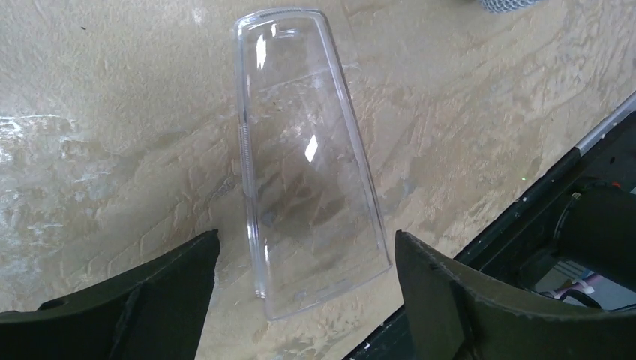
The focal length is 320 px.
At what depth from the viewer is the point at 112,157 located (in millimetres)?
122

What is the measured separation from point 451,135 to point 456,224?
0.066 m

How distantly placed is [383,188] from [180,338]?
122 millimetres

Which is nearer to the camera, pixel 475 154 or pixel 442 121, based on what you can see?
pixel 442 121

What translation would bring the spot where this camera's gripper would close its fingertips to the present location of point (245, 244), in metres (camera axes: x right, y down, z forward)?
(-0.030, 0.006, 0.010)

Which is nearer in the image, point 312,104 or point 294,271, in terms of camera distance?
point 312,104

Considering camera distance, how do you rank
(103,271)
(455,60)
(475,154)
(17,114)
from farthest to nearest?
1. (475,154)
2. (455,60)
3. (103,271)
4. (17,114)

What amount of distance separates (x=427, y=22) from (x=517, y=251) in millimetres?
181

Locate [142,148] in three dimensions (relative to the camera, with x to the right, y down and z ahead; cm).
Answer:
(-7.1, -1.3, 12.6)

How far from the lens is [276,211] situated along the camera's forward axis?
6.28 inches

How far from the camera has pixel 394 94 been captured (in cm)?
16.5

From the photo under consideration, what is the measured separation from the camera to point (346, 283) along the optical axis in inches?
7.71

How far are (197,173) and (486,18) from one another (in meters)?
0.170

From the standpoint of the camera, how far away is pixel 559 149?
0.243 metres

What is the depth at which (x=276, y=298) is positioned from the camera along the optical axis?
17.8cm

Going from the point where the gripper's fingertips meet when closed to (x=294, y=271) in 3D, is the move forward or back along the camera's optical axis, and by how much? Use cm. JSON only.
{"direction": "forward", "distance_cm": 2.8}

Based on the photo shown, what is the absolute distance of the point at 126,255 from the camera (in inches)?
5.38

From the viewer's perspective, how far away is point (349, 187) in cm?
17.3

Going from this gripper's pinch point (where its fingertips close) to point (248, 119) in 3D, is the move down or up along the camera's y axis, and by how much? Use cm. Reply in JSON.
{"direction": "up", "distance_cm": 5.2}

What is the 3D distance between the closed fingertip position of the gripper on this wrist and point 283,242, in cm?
2.4

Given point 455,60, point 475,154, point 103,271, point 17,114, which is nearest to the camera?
point 17,114

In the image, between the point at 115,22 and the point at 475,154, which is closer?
the point at 115,22

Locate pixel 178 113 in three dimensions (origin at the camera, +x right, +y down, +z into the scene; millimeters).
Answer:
(-57, -27, 127)

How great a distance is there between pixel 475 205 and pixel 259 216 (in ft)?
0.497

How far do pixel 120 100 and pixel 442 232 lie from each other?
0.195m

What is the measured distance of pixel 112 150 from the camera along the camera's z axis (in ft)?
0.399

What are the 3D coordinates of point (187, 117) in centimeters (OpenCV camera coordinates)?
(-5.4, -2.6, 12.9)
